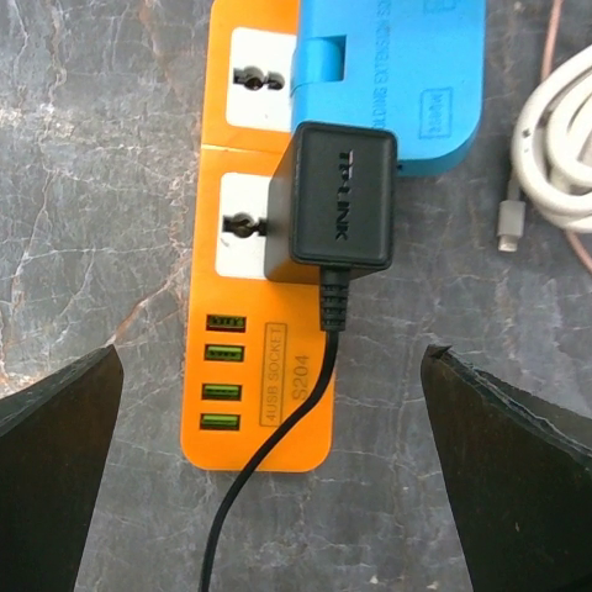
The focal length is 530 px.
Q1. Would the chunky blue adapter appear on the right or left if this photo were shown unmirrored?
A1. Right.

Q2. Imagine arms parked at each side of the frame. Which arm, right or left, would need to stretch more to reach the chunky blue adapter?
A2. Left.

